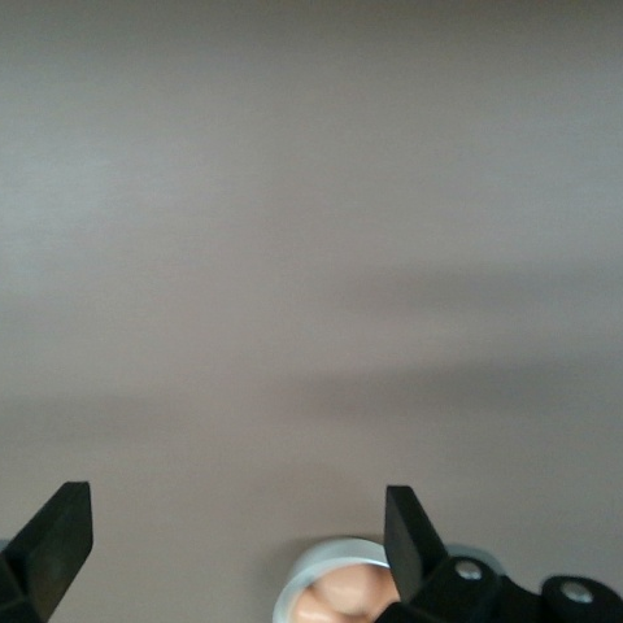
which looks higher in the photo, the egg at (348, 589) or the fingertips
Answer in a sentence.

The fingertips are higher in the photo.

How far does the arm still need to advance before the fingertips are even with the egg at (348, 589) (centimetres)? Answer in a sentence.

In the gripper's forward direction, the gap from the tips to the egg at (348, 589) measures 18.0 centimetres.

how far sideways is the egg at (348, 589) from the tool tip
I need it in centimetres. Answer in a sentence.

To be in line with the egg at (348, 589), the fingertips should slide 6.5 centimetres to the right.

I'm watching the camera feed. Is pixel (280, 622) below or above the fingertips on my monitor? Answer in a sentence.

Pixel (280, 622) appears below the fingertips in the picture.

